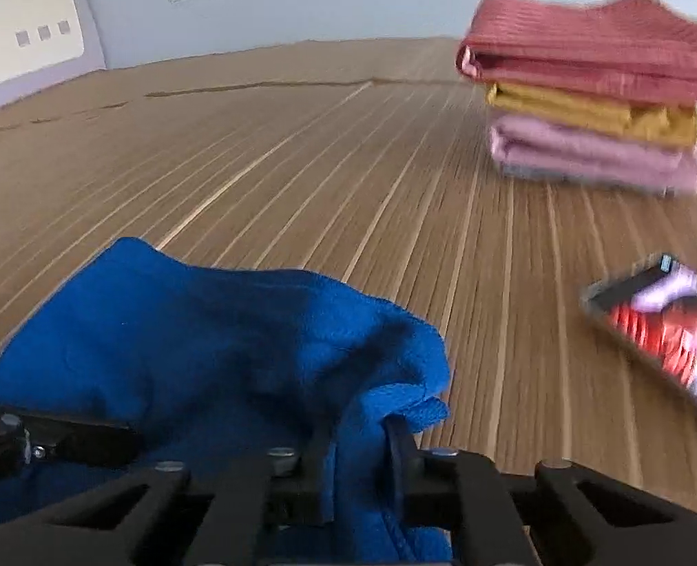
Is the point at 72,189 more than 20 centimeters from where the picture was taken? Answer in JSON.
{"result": true}
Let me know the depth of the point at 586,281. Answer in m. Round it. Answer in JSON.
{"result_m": 0.25}
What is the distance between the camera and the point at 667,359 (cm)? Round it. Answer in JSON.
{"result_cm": 19}
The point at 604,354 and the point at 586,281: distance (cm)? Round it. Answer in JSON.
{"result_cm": 6}
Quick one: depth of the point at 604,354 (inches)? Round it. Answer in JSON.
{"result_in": 8}
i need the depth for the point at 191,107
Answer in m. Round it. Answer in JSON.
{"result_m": 0.76}
